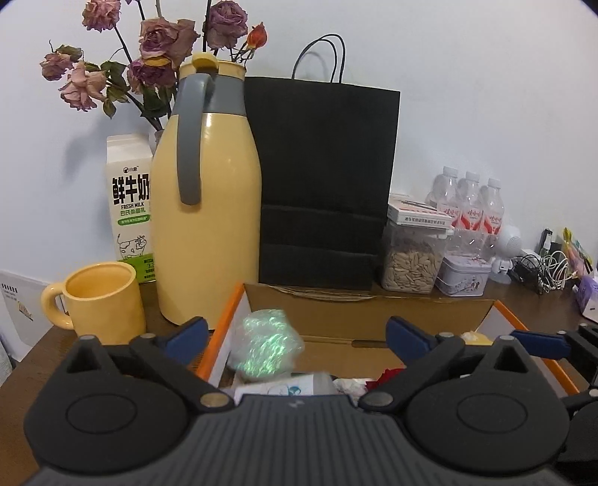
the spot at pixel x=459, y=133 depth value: 48.2 cm.
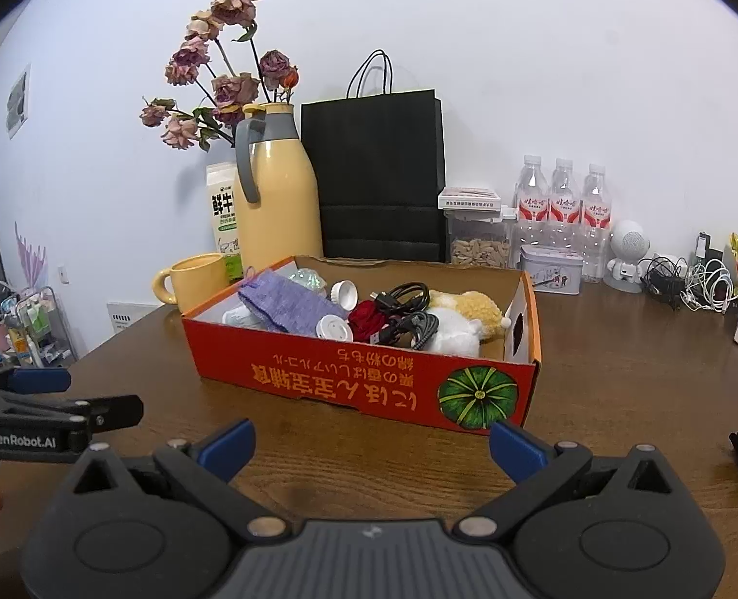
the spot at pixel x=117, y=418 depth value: 15.4 cm.
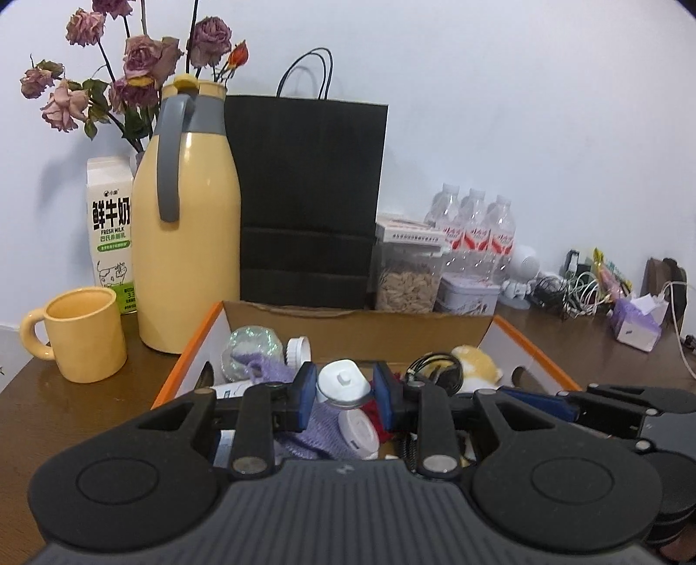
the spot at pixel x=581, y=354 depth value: 44.2 cm.
